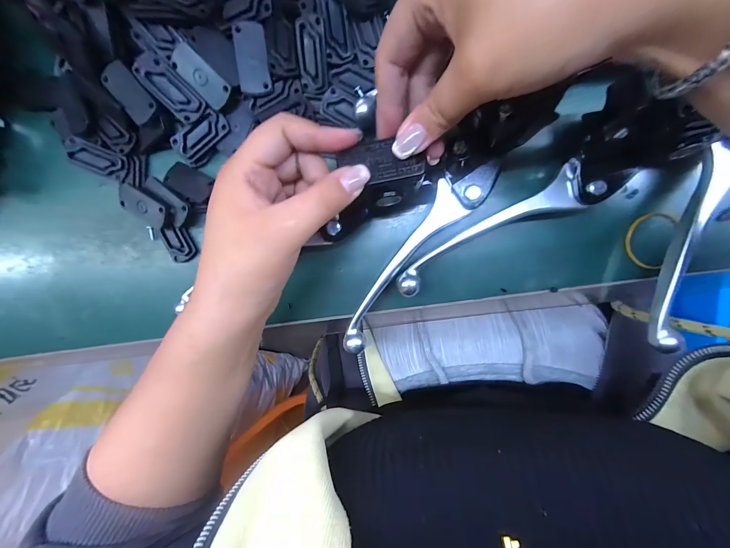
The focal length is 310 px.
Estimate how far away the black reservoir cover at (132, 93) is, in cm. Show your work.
Endpoints: (106, 66), (150, 118)
True span ≈ 5.2 cm
Span in the image = √((150 - 106)² + (118 - 66)²) = 68 px
Distance from the camera = focal length × true span / span in the image = 310 × 5.2 / 68 = 23.7 cm
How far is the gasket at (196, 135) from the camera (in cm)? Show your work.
Endpoints: (180, 156), (224, 117)
True span ≈ 4.8 cm
Span in the image = √((224 - 180)² + (156 - 117)²) = 59 px
Distance from the camera = focal length × true span / span in the image = 310 × 4.8 / 59 = 25.2 cm
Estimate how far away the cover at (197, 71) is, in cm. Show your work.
Endpoints: (174, 50), (227, 101)
True span ≈ 5.7 cm
Span in the image = √((227 - 174)² + (101 - 50)²) = 74 px
Distance from the camera = focal length × true span / span in the image = 310 × 5.7 / 74 = 23.9 cm
